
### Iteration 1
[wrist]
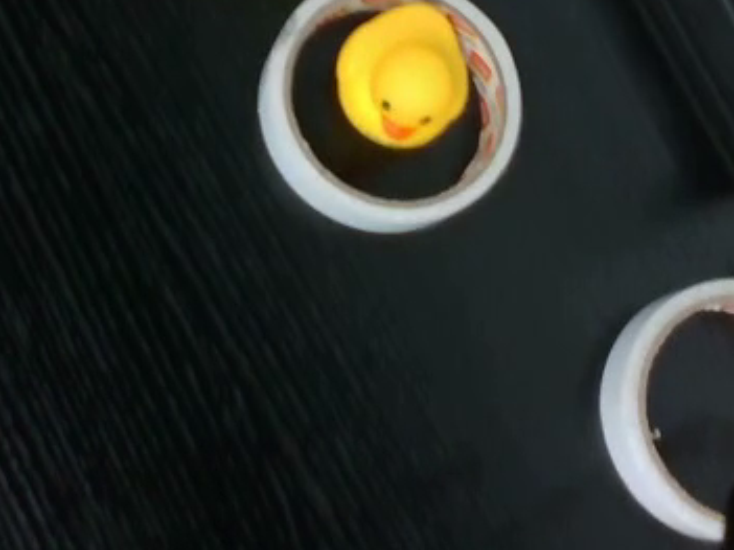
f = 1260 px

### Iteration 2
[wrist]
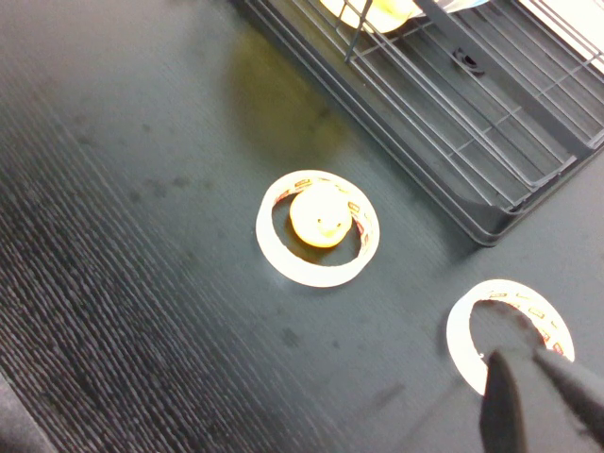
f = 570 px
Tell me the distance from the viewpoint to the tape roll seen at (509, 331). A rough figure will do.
approx. 46 cm
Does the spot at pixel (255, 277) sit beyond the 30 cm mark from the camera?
yes
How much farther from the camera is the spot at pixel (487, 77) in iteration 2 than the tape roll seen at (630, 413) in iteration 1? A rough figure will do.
14 cm
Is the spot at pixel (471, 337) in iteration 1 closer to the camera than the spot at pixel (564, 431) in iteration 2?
no
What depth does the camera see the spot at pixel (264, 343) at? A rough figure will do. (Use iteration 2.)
approx. 40 cm
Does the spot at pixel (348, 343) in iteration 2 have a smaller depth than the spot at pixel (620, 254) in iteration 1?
yes
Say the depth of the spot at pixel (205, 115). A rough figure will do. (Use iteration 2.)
approx. 48 cm
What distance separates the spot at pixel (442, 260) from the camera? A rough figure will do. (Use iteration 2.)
approx. 48 cm
